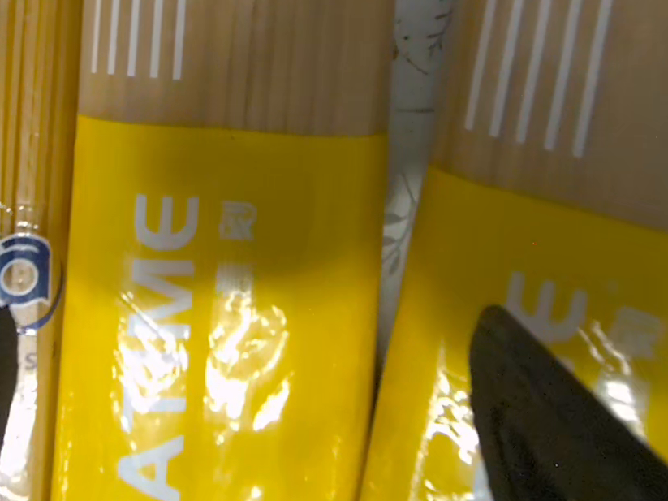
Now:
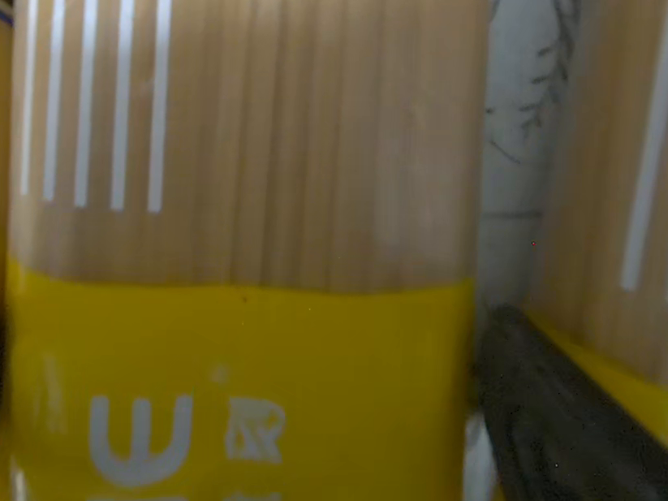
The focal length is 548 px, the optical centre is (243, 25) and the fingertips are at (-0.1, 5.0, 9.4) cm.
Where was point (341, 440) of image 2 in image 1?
[293, 226]
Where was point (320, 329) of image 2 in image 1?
[280, 156]
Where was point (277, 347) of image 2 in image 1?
[252, 166]
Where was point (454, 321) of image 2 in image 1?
[370, 160]
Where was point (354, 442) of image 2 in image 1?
[301, 228]
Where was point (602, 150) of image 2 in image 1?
[464, 52]
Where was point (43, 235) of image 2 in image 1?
[107, 95]
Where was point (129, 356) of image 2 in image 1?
[160, 169]
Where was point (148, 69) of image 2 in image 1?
out of view
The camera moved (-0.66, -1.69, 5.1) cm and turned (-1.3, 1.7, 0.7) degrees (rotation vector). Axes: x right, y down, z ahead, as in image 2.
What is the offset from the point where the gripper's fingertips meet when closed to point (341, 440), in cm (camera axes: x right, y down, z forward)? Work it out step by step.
Same point in image 1: (293, 226)
Lens distortion: small
With the camera's turn undone = (293, 226) rotated by (1.3, -1.7, -0.7) degrees = (279, 211)
Shift in y = 211 - 440 = -229 px
Pixels from centre = 211 - 25 = 186 px
Depth = (focal length * move down - pixels from centre * move ahead) / shift = (548 * (-1.69) - 186 * 5.1) / (-229) = (-926.12 - 948.6) / (-229) = -1874.72 / (-229) = 8.2 cm
Right of the camera ~ 1.5 cm
Down from the camera ~ 5.8 cm
Offset = (right, down, depth) - fingertips = (1.5, 5.8, 8.2) - (-0.1, 5.0, 9.4) = (1.6, 0.8, -1.2) cm
Would the fingertips close on that exact spot? yes
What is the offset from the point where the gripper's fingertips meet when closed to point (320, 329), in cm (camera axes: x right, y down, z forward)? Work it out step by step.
Same point in image 1: (280, 156)
Lens distortion: small
With the camera's turn undone = (280, 156) rotated by (1.3, -1.7, -0.7) degrees = (265, 142)
Shift in y = 142 - 329 = -187 px
Pixels from centre = 142 - 25 = 117 px
Depth = (focal length * move down - pixels from centre * move ahead) / shift = (548 * (-1.69) - 117 * 5.1) / (-187) = (-926.12 - 596.7) / (-187) = -1522.82 / (-187) = 8.1 cm
Right of the camera ~ 1.2 cm
Down from the camera ~ 4.2 cm
Offset = (right, down, depth) - fingertips = (1.2, 4.2, 8.1) - (-0.1, 5.0, 9.4) = (1.3, -0.8, -1.3) cm
Would the fingertips close on that exact spot? maybe
